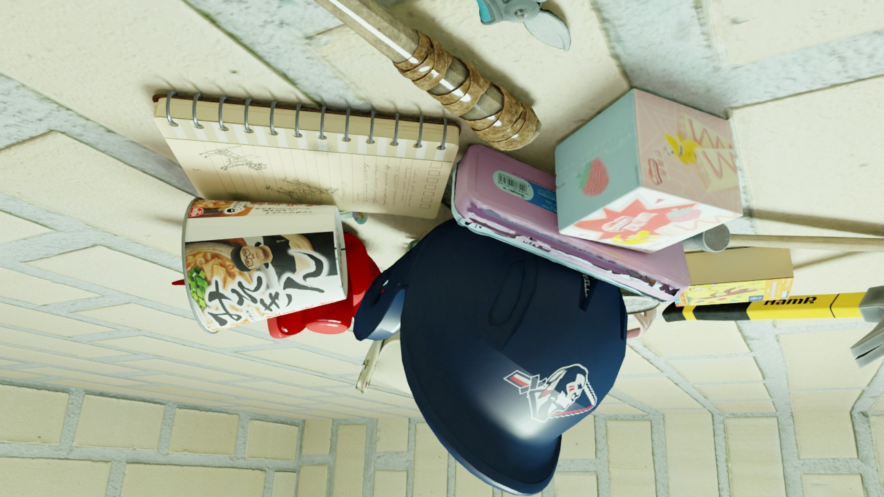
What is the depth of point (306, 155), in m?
0.516
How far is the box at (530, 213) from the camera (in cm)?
52.2
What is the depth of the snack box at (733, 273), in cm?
74.5
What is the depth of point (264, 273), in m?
0.512
